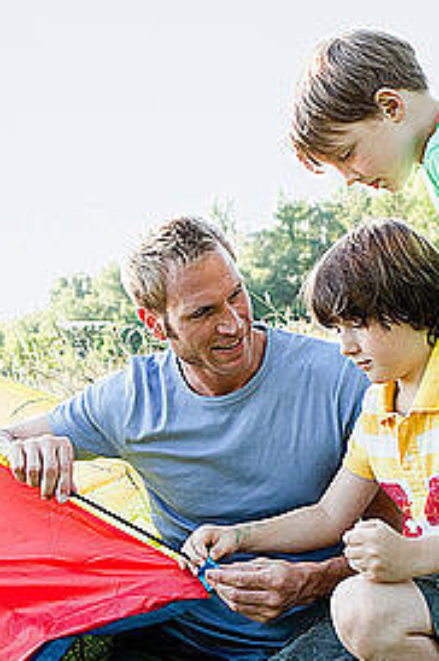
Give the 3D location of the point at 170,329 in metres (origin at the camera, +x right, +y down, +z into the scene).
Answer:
(-0.11, 0.00, 2.96)

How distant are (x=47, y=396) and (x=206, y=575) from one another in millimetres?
1155

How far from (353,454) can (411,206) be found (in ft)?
25.5

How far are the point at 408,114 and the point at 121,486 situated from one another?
5.11 ft

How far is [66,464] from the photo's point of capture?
2886 mm

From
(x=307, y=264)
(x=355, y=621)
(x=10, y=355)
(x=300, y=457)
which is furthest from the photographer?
(x=307, y=264)

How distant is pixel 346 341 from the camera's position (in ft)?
8.77

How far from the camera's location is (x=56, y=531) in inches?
113

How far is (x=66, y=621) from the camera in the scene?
2736 mm

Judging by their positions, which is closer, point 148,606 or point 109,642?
point 148,606

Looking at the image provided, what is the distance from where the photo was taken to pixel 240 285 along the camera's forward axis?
2.97 metres

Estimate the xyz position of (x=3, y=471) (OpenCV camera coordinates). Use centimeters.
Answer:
(-48, 31, 293)

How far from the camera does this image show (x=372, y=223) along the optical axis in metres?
2.74

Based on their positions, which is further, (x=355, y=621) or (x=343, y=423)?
(x=343, y=423)

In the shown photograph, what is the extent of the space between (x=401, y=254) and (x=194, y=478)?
30.9 inches

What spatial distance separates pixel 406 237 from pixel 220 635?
3.33 feet

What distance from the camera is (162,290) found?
2911 mm

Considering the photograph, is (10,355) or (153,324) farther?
(10,355)

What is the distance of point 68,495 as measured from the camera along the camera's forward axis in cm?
290

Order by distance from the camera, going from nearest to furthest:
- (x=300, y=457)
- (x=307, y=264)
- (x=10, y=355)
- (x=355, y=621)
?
(x=355, y=621) < (x=300, y=457) < (x=10, y=355) < (x=307, y=264)

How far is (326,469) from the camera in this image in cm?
302

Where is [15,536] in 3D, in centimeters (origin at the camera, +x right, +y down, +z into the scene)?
(-44, 44, 284)

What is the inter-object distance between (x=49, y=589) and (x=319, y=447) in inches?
26.9
